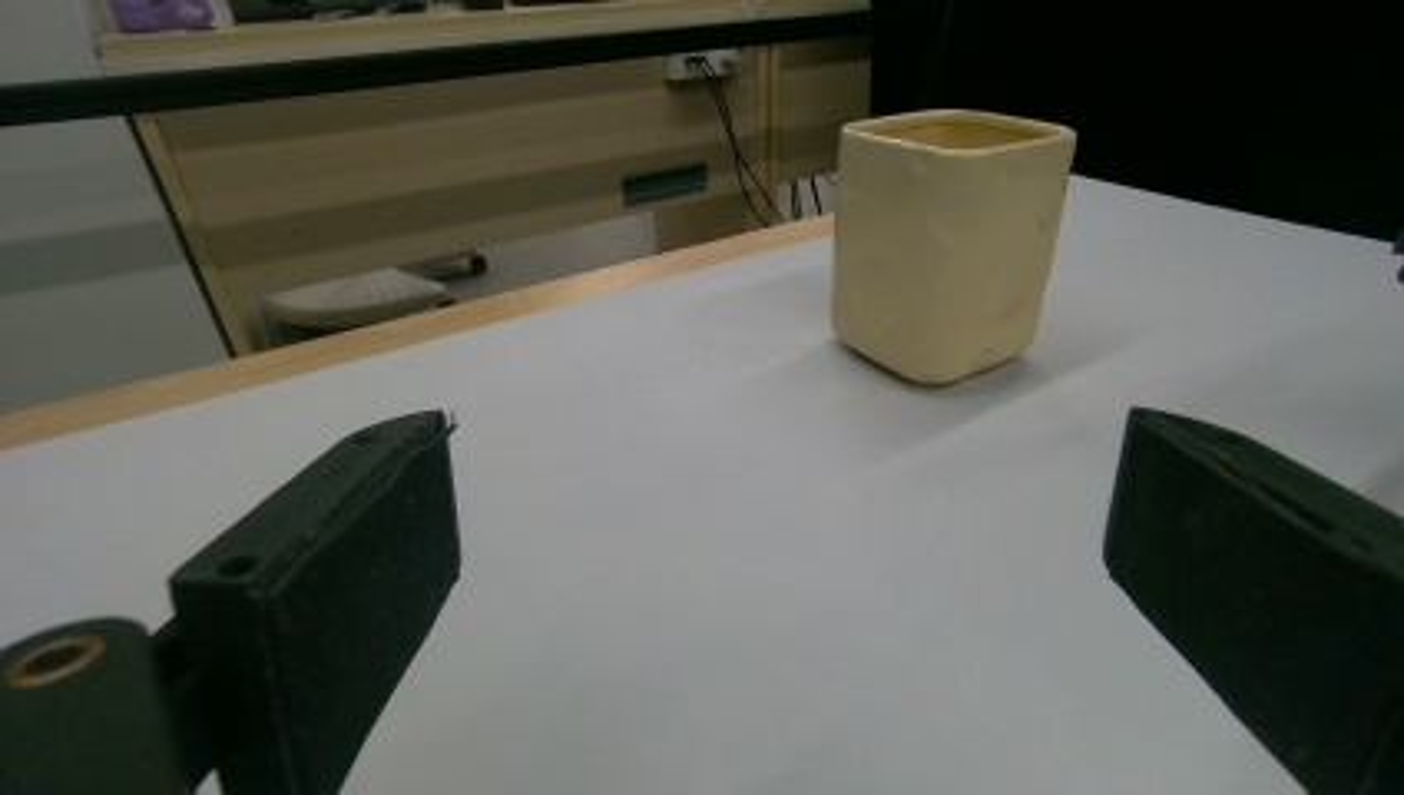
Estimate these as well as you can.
gripper opening for the cup at [942, 243]: 100 mm
the cup at [942, 243] camera range: 297 mm
object length the cup at [942, 243]: 140 mm
